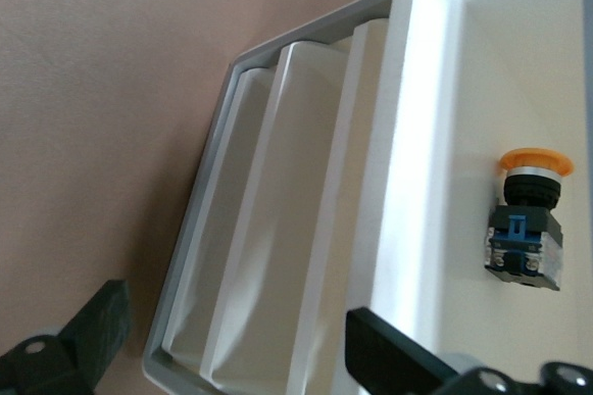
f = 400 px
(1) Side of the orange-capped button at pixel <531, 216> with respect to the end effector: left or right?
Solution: Right
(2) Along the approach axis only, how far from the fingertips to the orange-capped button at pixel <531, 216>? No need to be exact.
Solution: 5 cm
